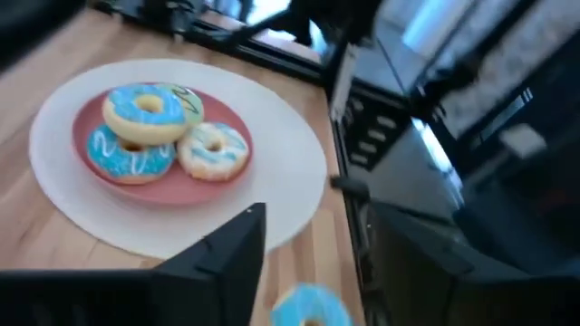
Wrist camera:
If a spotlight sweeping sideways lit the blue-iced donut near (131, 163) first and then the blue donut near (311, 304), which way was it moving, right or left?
Right
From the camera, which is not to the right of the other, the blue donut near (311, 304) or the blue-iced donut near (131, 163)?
The blue-iced donut
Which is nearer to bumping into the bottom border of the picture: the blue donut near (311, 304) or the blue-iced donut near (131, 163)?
The blue donut
